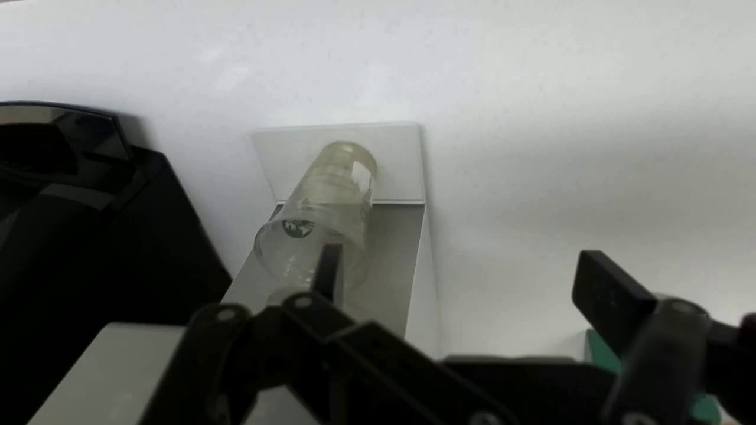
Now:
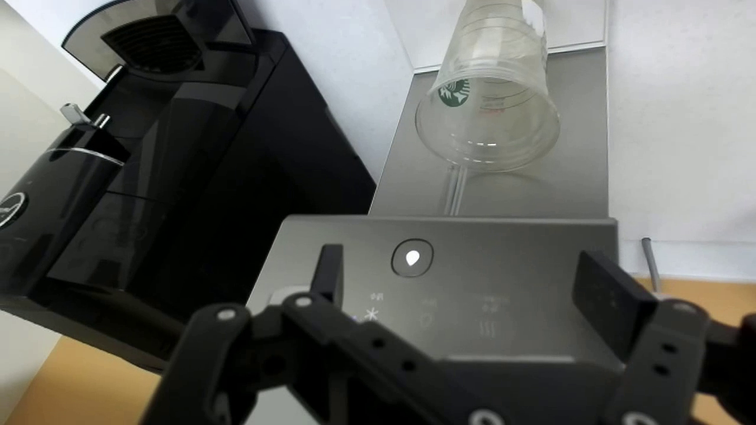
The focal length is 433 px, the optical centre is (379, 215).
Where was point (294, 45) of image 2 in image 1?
[173, 166]
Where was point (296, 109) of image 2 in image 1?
[164, 221]
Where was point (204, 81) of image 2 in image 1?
[74, 184]
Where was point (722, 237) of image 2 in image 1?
hidden
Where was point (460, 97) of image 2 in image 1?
[305, 230]
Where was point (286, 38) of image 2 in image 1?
[166, 159]
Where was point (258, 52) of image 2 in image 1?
[136, 167]
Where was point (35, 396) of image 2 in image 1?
out of view
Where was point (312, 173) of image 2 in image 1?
[170, 283]
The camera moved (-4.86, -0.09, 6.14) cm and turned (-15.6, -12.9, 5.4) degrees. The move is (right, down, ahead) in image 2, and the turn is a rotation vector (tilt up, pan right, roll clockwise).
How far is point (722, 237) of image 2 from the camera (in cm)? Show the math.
Match in image 1: hidden, so can't triangulate
Depth by eye ≈ 58.1 cm
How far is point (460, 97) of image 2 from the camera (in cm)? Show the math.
Match in image 1: (305, 230)
Lens distortion: small
With the camera's turn undone = (305, 230) rotated by (15.6, 12.9, -5.4) degrees = (399, 113)
Parallax in x = 399 - 460 = -61 px
Pixels from centre = 399 - 379 = 20 px
Depth = (focal length * move right - pixels from centre * move ahead) / parallax = (433 * (-4.86) - 20 * 6.14) / (-61) = (-2104.38 - 122.8) / (-61) = -2227.18 / (-61) = 36.5 cm
